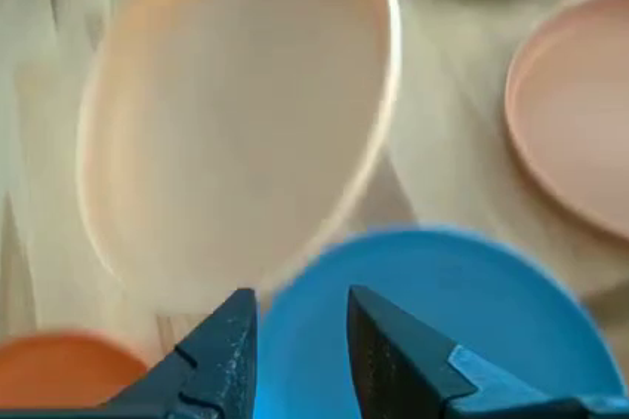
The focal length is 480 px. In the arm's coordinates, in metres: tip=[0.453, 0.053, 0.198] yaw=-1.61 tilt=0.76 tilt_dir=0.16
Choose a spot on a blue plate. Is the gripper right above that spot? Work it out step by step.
Blue plate: pixel (447, 274)
Where the gripper would land: (334, 378)
Gap right in the picture ≈ 0.071 m
Gap up in the picture ≈ 0.058 m
Picture right, in the arm's axes = (cos(yaw), sin(yaw)) = (cos(-1.61), sin(-1.61)) = (-0.039, -0.999)
Picture up, in the arm's axes = (-sin(yaw), cos(yaw)) = (0.999, -0.039)
Move = gap right × picture right + gap up × picture up = 0.071 × (-0.039, -0.999) + 0.058 × (0.999, -0.039) = (0.055, -0.073) m
Goal = tip + move = (0.453, 0.053) + (0.055, -0.073) = (0.508, -0.020) m
Length of the move = √(0.055² + (-0.073)²) = 0.091 m
Lined up (within 0.02 m)? 0.091 ≥ 0.02, so no
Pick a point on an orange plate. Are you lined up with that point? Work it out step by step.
Orange plate: pixel (614, 74)
Where the gripper would land: (334, 378)
Gap right in the picture ≈ 0.204 m
Gap up in the picture ≈ 0.200 m
Picture right, in the arm's axes = (cos(yaw), sin(yaw)) = (cos(-1.61), sin(-1.61)) = (-0.039, -0.999)
Picture up, in the arm's axes = (-sin(yaw), cos(yaw)) = (0.999, -0.039)
Move = gap right × picture right + gap up × picture up = 0.204 × (-0.039, -0.999) + 0.200 × (0.999, -0.039) = (0.192, -0.212) m
Goal = tip + move = (0.453, 0.053) + (0.192, -0.212) = (0.645, -0.159) m
Length of the move = √(0.192² + (-0.212)²) = 0.286 m
Lined up (within 0.02 m)? 0.286 ≥ 0.02, so no
